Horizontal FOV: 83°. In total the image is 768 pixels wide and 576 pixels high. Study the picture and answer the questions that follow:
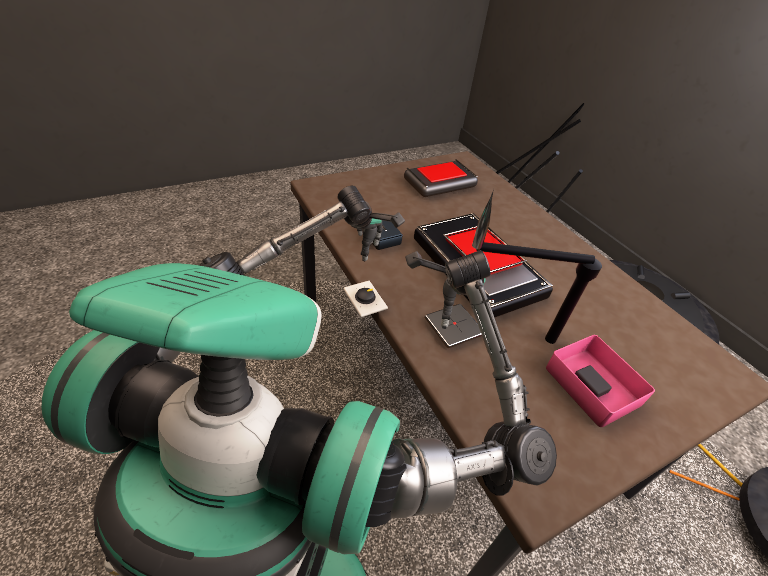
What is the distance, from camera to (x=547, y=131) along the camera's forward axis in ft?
10.087

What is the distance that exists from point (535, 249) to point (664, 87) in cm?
195.3

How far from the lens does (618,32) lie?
2.457m

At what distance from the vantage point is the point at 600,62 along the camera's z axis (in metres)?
2.596

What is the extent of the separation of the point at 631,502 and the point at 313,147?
294.6cm

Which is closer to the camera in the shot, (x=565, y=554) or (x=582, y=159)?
(x=565, y=554)

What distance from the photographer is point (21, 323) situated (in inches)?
81.62

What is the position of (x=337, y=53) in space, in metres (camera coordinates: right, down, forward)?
(-0.318, -1.604, 2.980)

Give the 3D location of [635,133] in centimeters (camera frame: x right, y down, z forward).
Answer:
(145.4, -89.3, 251.9)

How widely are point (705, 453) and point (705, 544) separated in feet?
1.329

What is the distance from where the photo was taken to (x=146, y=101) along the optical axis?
264.5 cm

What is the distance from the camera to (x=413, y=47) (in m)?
3.201

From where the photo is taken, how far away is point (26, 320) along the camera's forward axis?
208.8 cm

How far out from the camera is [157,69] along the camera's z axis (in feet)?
8.417

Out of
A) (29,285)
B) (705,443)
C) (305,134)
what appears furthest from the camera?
(305,134)

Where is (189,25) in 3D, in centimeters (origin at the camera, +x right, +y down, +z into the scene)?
(-111.6, -150.6, 250.0)

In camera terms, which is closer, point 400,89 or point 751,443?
point 751,443

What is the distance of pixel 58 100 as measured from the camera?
2.446 metres

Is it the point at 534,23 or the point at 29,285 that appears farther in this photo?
the point at 534,23

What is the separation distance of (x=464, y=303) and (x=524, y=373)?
28.4 centimetres

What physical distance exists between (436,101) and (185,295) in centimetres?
358.8

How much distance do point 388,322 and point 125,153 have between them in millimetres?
2444

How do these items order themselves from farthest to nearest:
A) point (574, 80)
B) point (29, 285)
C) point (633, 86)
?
point (574, 80)
point (633, 86)
point (29, 285)
